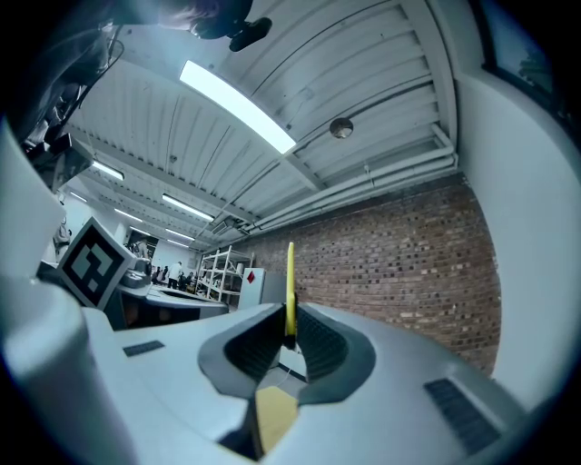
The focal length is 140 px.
**Question:** How much farther away does the spot at pixel column 304, row 269 sit than the spot at pixel column 395, row 205? Answer in a sentence.
**Answer:** That's about 0.62 meters.

**Question:** Camera distance of the spot at pixel column 318, row 174? Tell me briefly.
**Answer:** Somewhere near 1.88 meters.

**Question:** What is the depth value of the spot at pixel column 390, row 230? Tell me briefly.
**Answer:** Around 1.36 meters.

**Question:** Report the depth value at the spot at pixel column 362, row 161. Tell me briefly.
**Answer:** Estimated at 1.53 meters.

